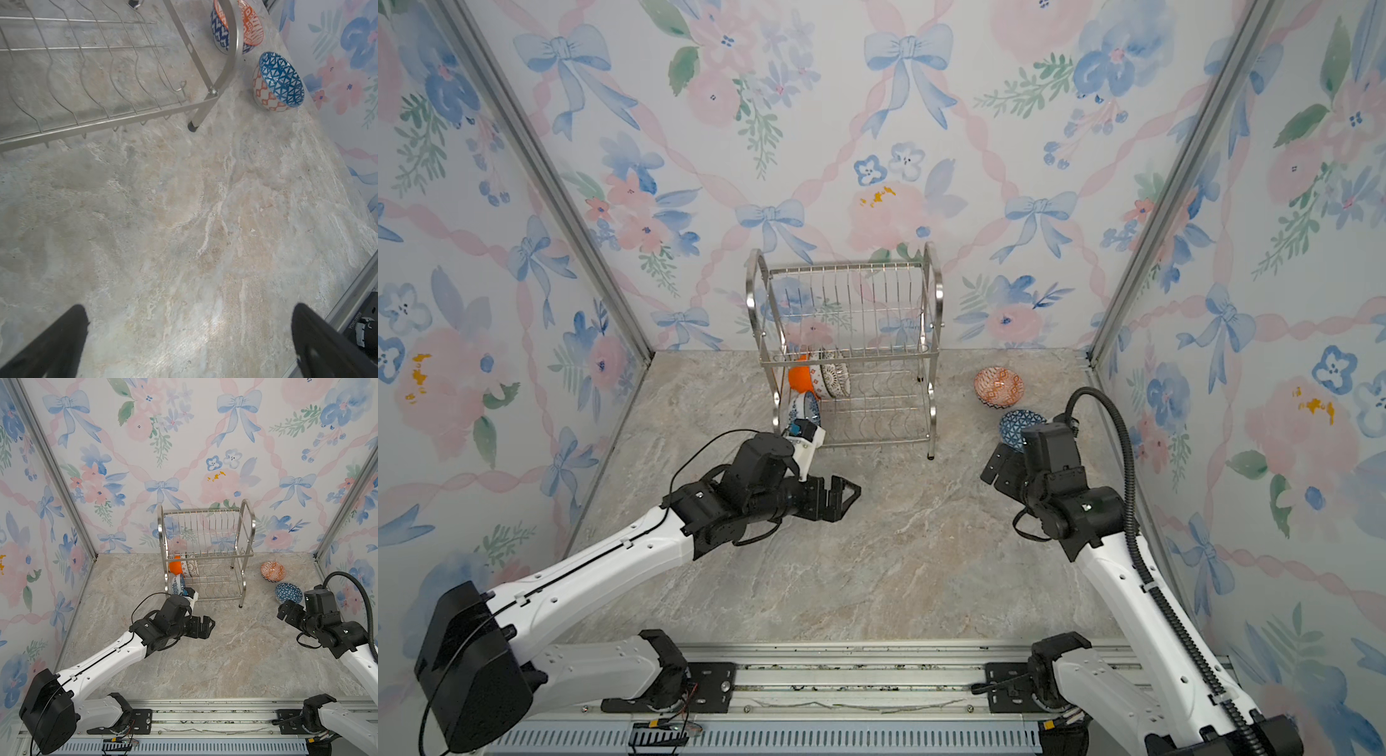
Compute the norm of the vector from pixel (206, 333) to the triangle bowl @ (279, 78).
47.2cm.
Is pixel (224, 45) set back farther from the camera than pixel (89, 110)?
Yes.
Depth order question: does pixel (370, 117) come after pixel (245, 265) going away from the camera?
Yes.
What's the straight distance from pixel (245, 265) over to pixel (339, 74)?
55.6cm.
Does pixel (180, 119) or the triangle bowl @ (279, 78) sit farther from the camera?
The triangle bowl @ (279, 78).
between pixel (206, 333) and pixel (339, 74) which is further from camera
Pixel (339, 74).
